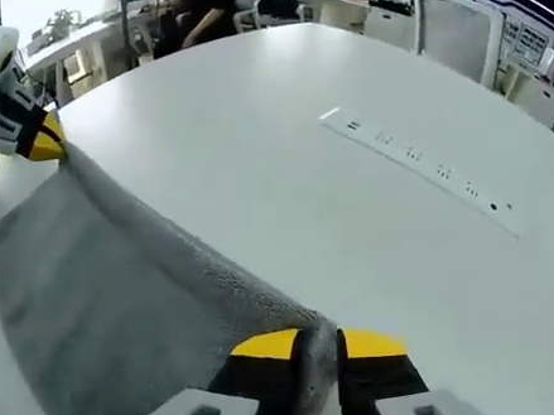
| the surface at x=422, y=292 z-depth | 17 centimeters. |
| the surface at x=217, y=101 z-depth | 35 centimeters. |
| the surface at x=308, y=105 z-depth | 35 centimeters. |
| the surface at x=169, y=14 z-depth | 152 centimeters. |
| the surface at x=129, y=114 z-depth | 34 centimeters. |
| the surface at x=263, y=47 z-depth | 55 centimeters. |
